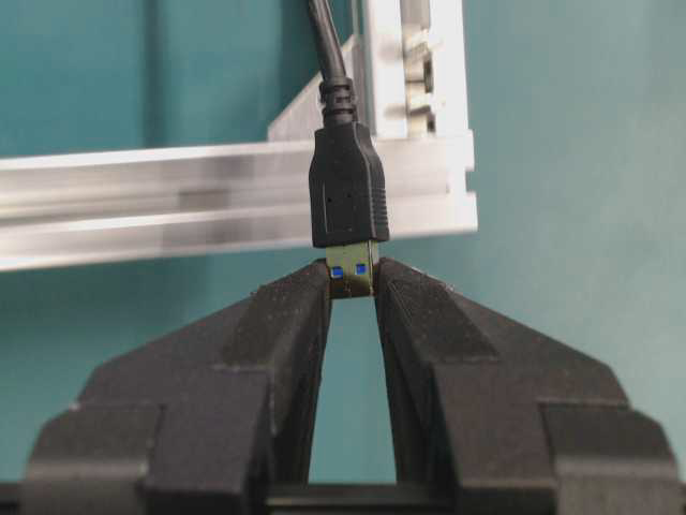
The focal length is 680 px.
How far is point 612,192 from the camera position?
0.788 feet

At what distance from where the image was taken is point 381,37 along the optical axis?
19.4 cm

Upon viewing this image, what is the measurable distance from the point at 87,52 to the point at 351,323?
4.75 inches

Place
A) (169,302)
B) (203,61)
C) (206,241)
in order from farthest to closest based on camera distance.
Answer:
1. (203,61)
2. (206,241)
3. (169,302)

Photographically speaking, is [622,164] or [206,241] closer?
[206,241]

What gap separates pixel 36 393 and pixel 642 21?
0.228 m

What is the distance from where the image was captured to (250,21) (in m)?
0.216

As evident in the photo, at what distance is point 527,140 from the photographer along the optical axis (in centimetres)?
23.4

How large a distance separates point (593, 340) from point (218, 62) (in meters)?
0.154

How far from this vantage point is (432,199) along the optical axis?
0.201 meters

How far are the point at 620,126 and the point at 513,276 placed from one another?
64 mm

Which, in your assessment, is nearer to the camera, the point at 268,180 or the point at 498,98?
the point at 268,180

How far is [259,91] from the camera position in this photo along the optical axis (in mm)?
219

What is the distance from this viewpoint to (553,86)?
23.3 cm

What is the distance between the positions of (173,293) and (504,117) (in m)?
0.139

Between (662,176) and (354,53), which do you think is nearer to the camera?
(354,53)

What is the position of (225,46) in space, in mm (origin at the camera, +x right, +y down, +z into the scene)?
(-33, -65, 216)

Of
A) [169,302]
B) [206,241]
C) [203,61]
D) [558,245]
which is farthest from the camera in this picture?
[558,245]

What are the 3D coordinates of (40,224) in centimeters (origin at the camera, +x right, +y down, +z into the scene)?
(-8.0, -0.8, 18.7)

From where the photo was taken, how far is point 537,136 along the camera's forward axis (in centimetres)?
23.4

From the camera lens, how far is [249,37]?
8.52 inches

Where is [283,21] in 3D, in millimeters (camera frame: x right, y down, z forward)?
(-15, -74, 218)

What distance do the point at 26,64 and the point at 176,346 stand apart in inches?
6.45
